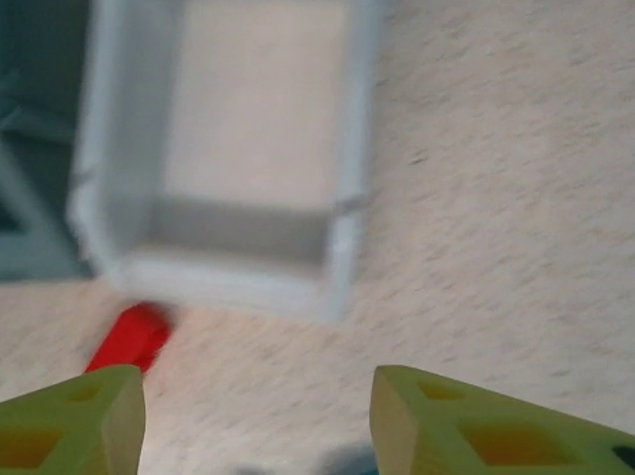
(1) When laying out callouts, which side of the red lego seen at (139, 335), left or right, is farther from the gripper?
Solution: left
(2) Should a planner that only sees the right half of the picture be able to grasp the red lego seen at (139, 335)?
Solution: no
